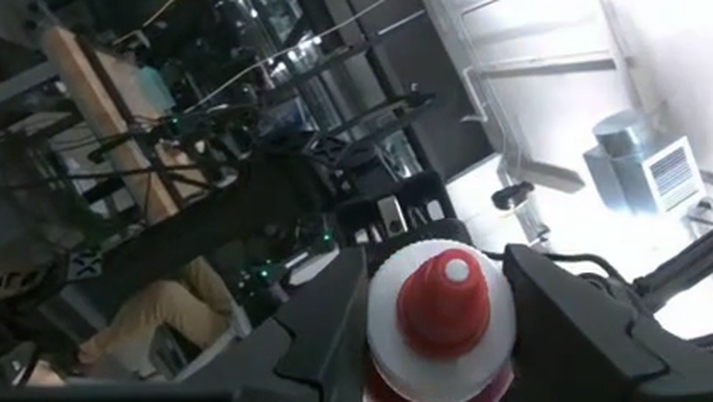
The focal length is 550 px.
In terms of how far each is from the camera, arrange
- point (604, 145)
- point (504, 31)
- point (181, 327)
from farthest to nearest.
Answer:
point (504, 31), point (604, 145), point (181, 327)

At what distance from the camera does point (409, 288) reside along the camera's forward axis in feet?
0.30

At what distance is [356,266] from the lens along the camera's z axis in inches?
3.73

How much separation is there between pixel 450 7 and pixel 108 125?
3.38 meters

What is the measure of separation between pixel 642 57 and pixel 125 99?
2.51 metres

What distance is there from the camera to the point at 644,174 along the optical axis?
2807 millimetres

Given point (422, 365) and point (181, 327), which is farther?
point (181, 327)

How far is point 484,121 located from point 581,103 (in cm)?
124.8

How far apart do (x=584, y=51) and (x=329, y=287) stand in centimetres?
355.8

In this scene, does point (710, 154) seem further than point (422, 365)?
Yes

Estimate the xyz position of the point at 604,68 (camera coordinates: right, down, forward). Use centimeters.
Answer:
(145.3, -77.0, 310.0)

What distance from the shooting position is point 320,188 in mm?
549

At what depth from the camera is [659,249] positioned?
3.08 m

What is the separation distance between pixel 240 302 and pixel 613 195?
2211mm

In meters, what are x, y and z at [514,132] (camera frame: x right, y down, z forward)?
(1.324, -0.576, 4.512)

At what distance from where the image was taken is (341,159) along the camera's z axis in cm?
50.9

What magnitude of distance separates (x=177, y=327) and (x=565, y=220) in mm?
2995

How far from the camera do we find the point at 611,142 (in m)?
2.93

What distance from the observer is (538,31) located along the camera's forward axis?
11.591ft

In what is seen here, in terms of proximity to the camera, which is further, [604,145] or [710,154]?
[604,145]

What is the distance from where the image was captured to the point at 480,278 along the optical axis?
9.0 centimetres

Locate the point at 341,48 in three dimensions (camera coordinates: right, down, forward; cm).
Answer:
(-11.7, -121.9, 437.3)

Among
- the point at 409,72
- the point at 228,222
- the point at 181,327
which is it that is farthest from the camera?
the point at 409,72
